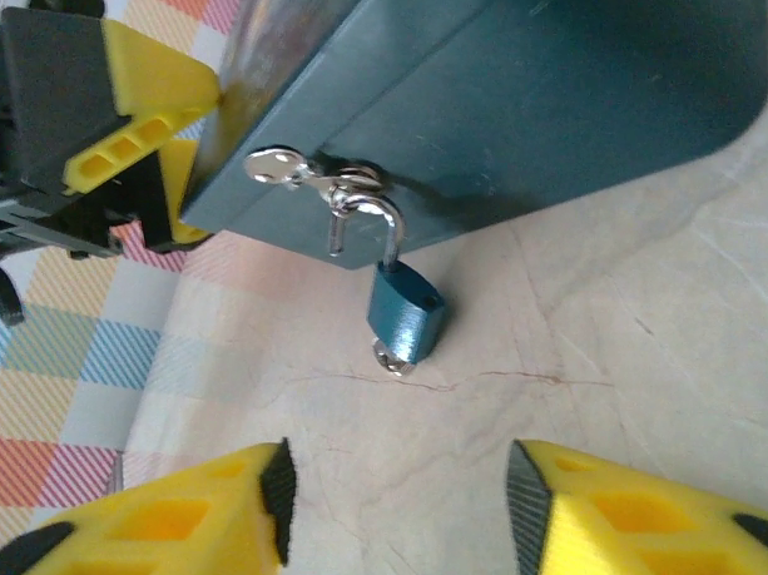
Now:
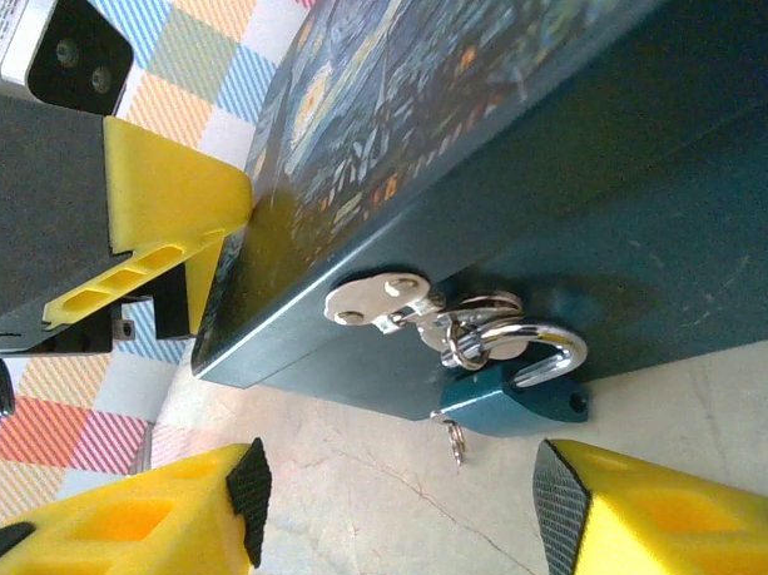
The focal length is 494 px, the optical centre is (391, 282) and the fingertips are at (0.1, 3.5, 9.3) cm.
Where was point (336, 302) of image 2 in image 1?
[252, 167]
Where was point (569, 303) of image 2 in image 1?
[407, 177]
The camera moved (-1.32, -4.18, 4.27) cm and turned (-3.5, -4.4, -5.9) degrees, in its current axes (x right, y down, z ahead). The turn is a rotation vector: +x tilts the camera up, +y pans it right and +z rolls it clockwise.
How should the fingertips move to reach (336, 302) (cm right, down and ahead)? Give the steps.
Match in image 1: (252, 167)
Lens distortion: small
Corrected for the turn = (252, 167) rotated by (3.5, 4.4, 5.9) degrees = (304, 125)
Shift in y = 125 − 302 = -177 px
Pixels from centre = 125 − 282 = -157 px
Depth = (focal length × move down − pixels from centre × move ahead) ÷ shift = (494 × (-4.18) − (-157) × 4.27) ÷ (-177) = (-2064.92 − (-670.39)) ÷ (-177) = -1394.53 ÷ (-177) = 7.9 cm
Right of the camera = (x − centre x) × depth ÷ focal length = (336 − 391) × 7.9 ÷ 494 = -0.9 cm
Down from the camera = (y − centre y) × depth ÷ focal length = (302 − 282) × 7.9 ÷ 494 = 0.3 cm
Offset = (right, down, depth) − fingertips = (-0.9, 0.3, 7.9) − (0.1, 3.5, 9.3) = (-1.0, -3.2, -1.4) cm
Would the fingertips close on that exact spot? no
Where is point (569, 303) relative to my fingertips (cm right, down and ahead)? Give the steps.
Match in image 1: (407, 177)
Lens distortion: small
Corrected for the turn = (407, 177) rotated by (3.5, 4.4, 5.9) degrees = (458, 149)
Shift in y = 149 − 303 = -154 px
Pixels from centre = 149 − 282 = -133 px
Depth = (focal length × move down − pixels from centre × move ahead) ÷ shift = (494 × (-4.18) − (-133) × 4.27) ÷ (-154) = (-2064.92 − (-567.91)) ÷ (-154) = -1497.01 ÷ (-154) = 9.7 cm
Right of the camera = (x − centre x) × depth ÷ focal length = (569 − 391) × 9.7 ÷ 494 = 3.5 cm
Down from the camera = (y − centre y) × depth ÷ focal length = (303 − 282) × 9.7 ÷ 494 = 0.4 cm
Offset = (right, down, depth) − fingertips = (3.5, 0.4, 9.7) − (0.1, 3.5, 9.3) = (3.4, -3.1, 0.4) cm
Would the fingertips close on that exact spot? no
